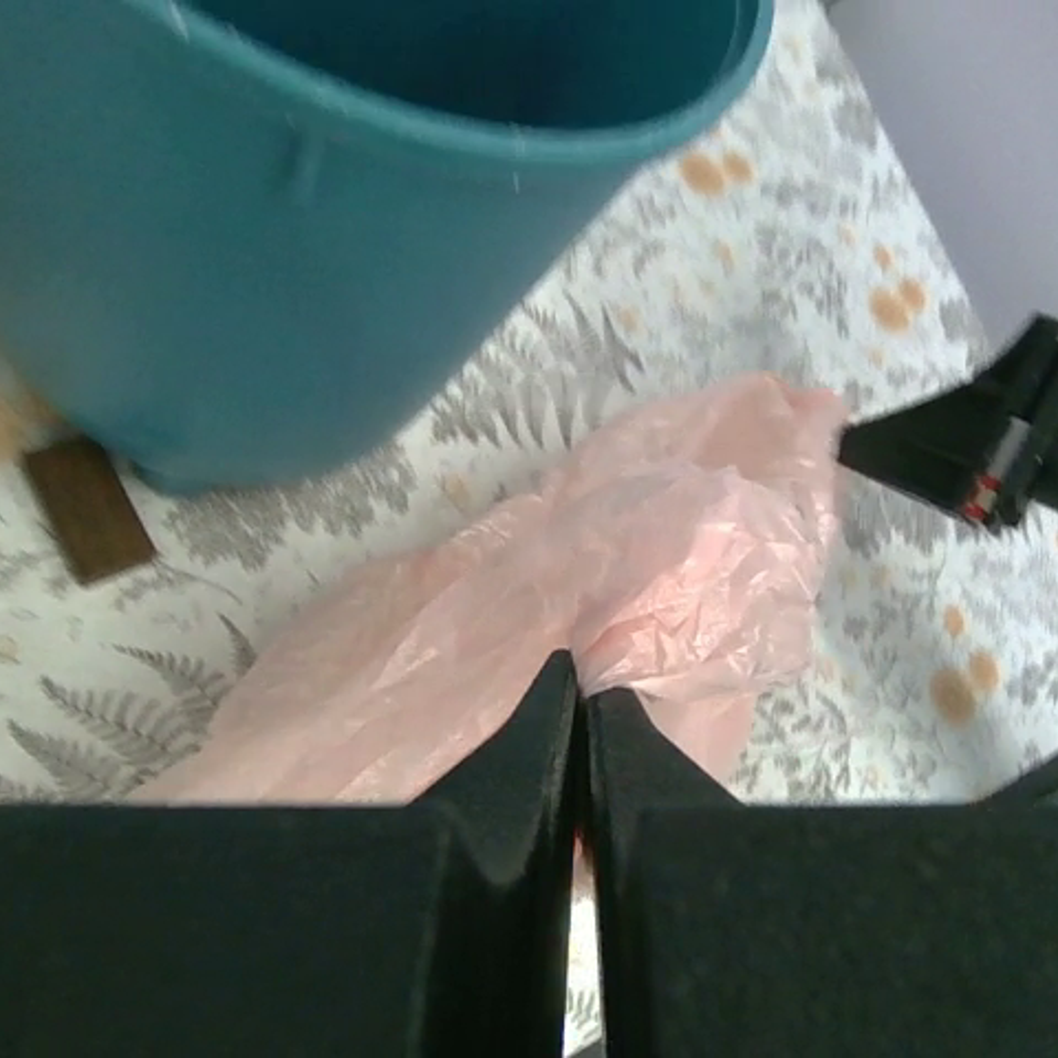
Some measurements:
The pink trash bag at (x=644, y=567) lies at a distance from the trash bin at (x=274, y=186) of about 19.0 cm.
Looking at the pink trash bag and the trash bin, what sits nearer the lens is the trash bin.
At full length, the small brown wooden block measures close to 6.0 cm.
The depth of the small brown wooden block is 38.7 cm.
